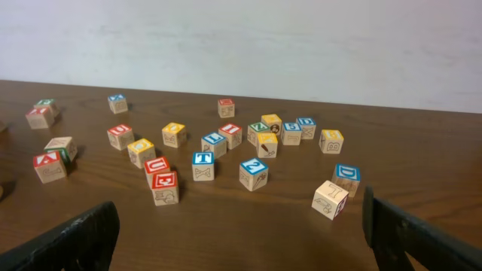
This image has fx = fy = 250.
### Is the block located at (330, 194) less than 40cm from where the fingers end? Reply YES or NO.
YES

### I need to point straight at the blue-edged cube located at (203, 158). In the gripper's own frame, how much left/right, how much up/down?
left 5.1cm / down 10.4cm

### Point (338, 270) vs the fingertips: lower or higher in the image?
lower

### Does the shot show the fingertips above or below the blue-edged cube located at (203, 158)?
below

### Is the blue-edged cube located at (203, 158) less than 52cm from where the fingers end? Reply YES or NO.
YES

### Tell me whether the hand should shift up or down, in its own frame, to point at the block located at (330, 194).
down

